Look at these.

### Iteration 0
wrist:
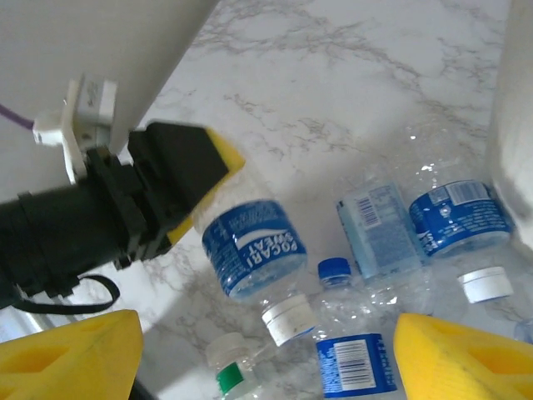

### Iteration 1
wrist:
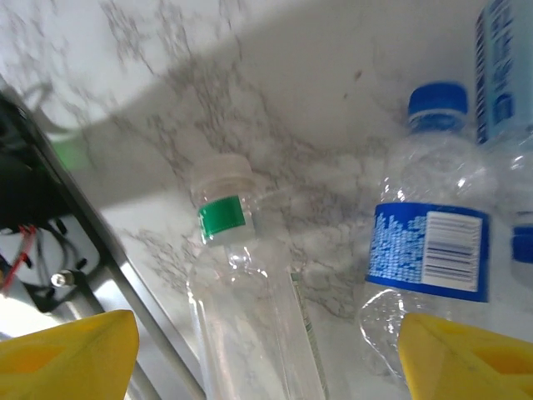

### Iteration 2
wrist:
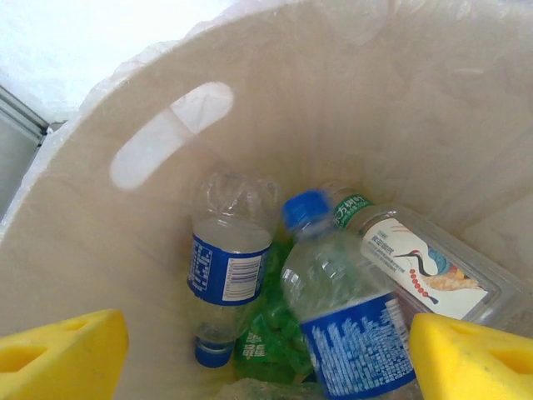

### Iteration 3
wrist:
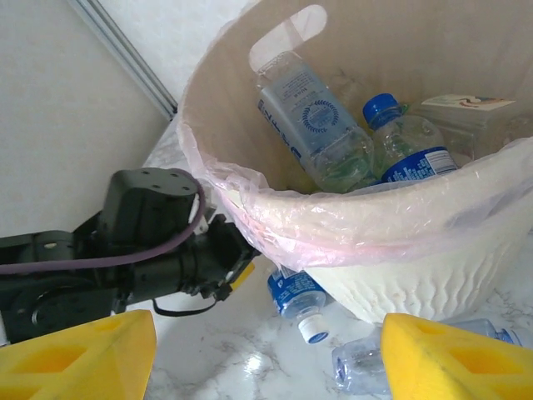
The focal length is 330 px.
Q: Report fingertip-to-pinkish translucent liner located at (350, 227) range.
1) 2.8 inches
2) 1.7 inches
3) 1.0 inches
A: 1)
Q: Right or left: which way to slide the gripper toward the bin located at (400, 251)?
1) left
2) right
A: 2)
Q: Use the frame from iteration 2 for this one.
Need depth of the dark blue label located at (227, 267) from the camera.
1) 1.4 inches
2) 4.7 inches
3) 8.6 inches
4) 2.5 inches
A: 3)
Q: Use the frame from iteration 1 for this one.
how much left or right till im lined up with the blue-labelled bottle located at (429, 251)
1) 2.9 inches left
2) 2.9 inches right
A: 2)
